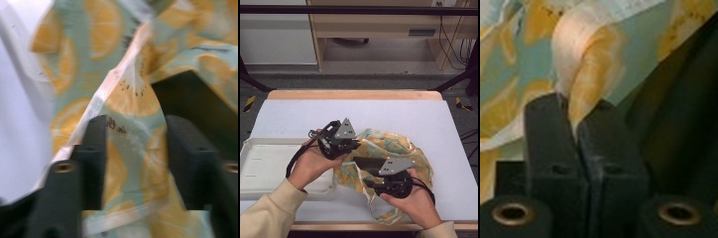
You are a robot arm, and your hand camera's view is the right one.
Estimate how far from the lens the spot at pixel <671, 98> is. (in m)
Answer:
From the viewpoint of this photo, the spot at pixel <671, 98> is 0.223 m away.
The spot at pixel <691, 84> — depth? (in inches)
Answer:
Measured from the camera, the spot at pixel <691, 84> is 8.9 in away.
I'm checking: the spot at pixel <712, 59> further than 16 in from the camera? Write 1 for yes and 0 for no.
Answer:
0
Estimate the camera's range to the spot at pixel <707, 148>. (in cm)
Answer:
In this image, the depth of the spot at pixel <707, 148> is roughly 21.2 cm.
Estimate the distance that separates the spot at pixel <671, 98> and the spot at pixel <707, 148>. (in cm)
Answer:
Straight-line distance, the spot at pixel <671, 98> to the spot at pixel <707, 148>: 2.7 cm.
